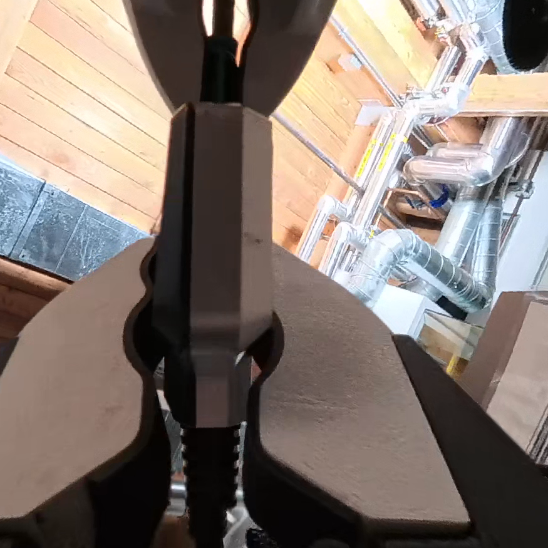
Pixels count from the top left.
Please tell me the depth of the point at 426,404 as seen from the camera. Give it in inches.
3.3 inches.

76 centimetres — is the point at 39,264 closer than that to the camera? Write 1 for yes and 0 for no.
0

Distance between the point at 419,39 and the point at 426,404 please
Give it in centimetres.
352.5 centimetres.

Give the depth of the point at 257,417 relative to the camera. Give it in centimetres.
7.7 centimetres.

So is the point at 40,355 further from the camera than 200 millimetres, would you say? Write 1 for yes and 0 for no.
0

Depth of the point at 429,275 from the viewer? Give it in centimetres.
333.3 centimetres.

